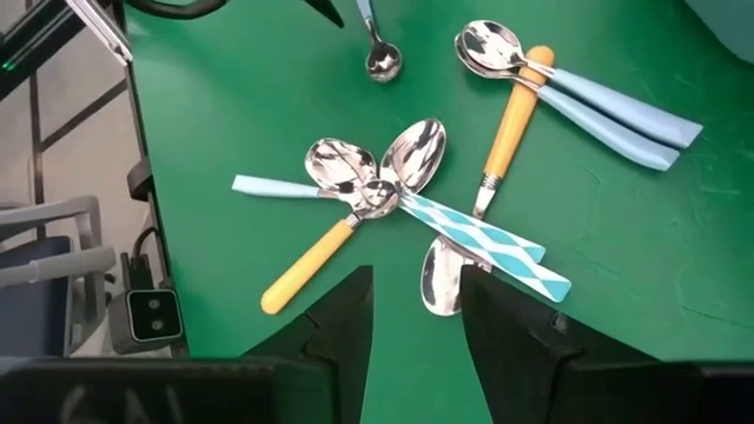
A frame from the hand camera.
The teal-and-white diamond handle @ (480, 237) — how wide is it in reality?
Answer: Approximately 2.0cm.
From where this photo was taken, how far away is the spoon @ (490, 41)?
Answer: Approximately 25.7cm.
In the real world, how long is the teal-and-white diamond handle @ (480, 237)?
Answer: Approximately 11.7cm.
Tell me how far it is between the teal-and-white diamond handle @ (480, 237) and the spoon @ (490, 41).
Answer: Approximately 13.3cm.
